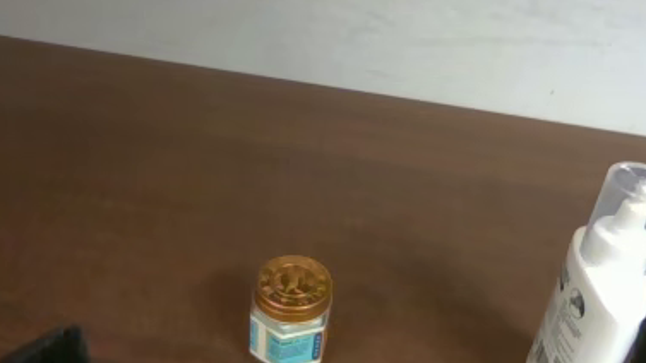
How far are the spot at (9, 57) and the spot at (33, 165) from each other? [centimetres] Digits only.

25.2

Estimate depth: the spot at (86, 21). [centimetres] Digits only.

66.8

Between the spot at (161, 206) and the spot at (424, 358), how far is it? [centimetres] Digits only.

22.1

